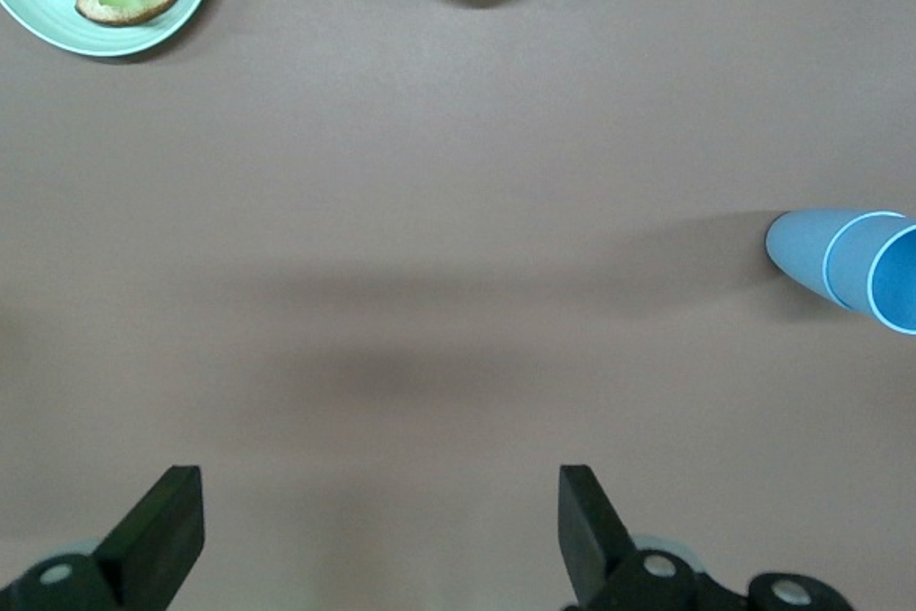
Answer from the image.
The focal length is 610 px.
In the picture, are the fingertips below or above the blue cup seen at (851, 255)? below
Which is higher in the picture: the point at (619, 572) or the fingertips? the fingertips
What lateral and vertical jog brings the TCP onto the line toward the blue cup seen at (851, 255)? 12.5 inches right, 1.4 inches up
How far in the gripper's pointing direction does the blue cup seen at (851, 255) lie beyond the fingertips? 10.6 inches
